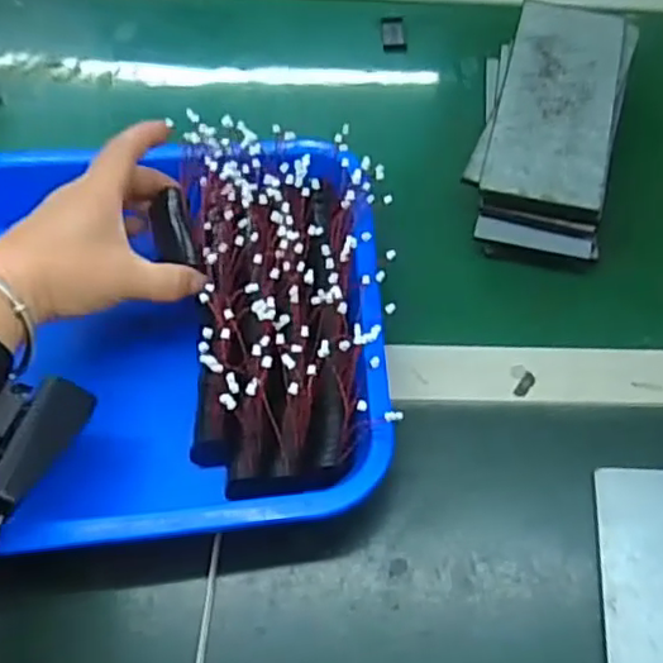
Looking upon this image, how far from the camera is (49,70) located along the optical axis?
0.627 m

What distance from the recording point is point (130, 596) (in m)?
0.393

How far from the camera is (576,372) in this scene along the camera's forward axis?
17.26 inches

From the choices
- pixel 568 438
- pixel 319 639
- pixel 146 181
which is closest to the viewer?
pixel 319 639

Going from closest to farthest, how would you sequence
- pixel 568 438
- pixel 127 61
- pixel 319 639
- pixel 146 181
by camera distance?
pixel 319 639, pixel 568 438, pixel 146 181, pixel 127 61

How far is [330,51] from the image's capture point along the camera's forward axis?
2.065ft

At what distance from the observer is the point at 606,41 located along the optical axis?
536mm

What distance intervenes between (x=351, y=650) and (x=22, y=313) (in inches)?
9.36

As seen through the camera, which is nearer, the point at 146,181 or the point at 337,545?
the point at 337,545

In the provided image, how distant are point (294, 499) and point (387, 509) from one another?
0.217 ft

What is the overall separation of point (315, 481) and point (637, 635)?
0.191m

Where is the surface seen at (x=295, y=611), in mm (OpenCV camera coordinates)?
(-18, 152, 391)

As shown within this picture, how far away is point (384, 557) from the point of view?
39.8cm

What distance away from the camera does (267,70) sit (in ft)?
2.011

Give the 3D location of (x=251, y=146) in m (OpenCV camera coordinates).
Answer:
(-0.045, -0.112, 0.463)

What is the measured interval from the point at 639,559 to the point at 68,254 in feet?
1.135

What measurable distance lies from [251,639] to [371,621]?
6.4cm

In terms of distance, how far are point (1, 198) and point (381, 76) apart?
0.300 m

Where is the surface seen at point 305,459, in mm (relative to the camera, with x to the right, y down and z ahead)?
(-12, 71, 401)

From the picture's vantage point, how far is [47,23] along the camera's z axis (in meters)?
0.658

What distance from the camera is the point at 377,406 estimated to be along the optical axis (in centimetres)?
39.5

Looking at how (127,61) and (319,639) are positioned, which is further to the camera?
(127,61)

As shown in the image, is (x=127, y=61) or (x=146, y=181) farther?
(x=127, y=61)
